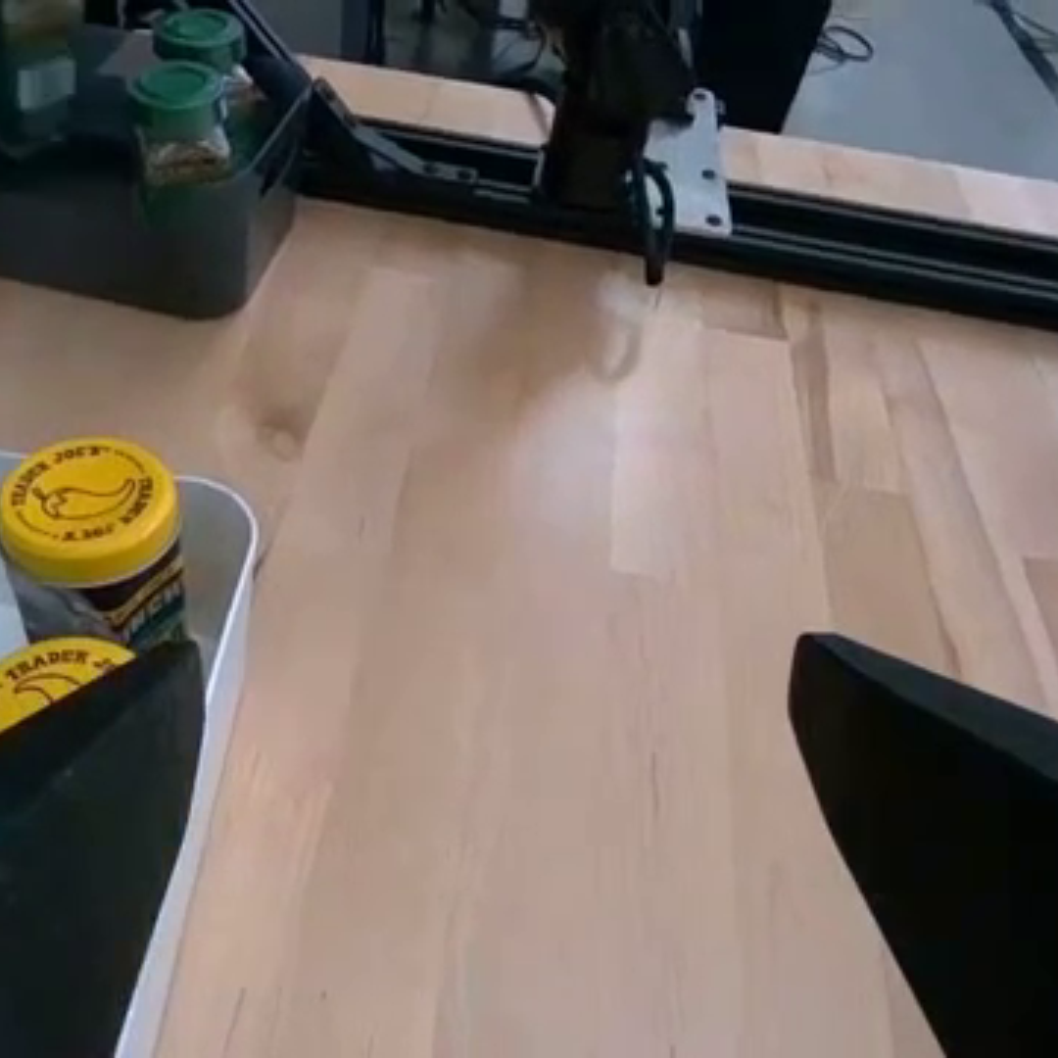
Input: How long would the small green-capped spice jar at pixel (177, 92) be if I held it up to a ruler? Answer in a sentence.
Output: I'd say 56 mm.
Input: How wide does the small green-capped spice jar at pixel (177, 92) measure? Tell me briefly.
Output: Around 38 mm across.
Input: Which is further off, the small green-capped spice jar at pixel (177, 92) or the yellow-capped spice jar at pixel (86, 498)? Tell me briefly.
Output: the small green-capped spice jar
